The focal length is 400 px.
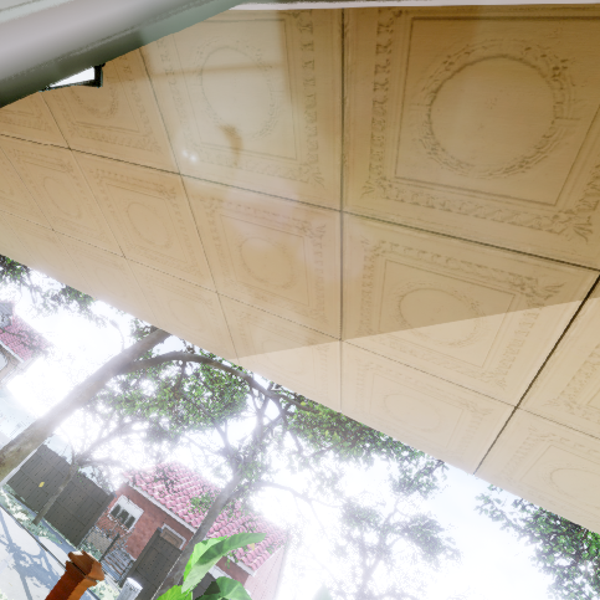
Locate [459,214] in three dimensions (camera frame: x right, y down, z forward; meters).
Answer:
(0.62, -0.34, 1.59)

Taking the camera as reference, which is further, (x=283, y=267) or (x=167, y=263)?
(x=167, y=263)

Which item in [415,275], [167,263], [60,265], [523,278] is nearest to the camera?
[523,278]

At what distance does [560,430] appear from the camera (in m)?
2.20

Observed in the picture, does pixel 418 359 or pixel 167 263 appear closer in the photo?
pixel 418 359

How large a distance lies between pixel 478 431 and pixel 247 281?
1709 millimetres

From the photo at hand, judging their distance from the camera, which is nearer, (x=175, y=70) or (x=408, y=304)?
(x=175, y=70)

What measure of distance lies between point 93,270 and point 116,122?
2.11 metres

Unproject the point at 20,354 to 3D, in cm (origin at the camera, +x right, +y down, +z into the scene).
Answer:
(-2475, 476, 3369)

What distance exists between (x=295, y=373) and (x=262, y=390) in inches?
387

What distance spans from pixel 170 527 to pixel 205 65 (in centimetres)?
2791

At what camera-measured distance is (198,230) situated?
252 centimetres

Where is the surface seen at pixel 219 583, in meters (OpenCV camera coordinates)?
(-0.52, 1.78, 2.58)

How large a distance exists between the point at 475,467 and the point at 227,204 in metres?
2.42

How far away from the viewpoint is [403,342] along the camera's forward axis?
2308mm

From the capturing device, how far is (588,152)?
4.10 ft

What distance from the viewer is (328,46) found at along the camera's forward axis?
1357mm

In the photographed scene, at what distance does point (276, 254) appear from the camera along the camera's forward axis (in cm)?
229

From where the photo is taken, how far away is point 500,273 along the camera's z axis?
1.70 meters

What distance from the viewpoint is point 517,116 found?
126 cm

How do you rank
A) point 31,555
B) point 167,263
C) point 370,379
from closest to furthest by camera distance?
1. point 370,379
2. point 167,263
3. point 31,555

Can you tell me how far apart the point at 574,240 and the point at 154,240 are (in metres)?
2.49

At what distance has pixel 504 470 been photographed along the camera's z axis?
2.72 m
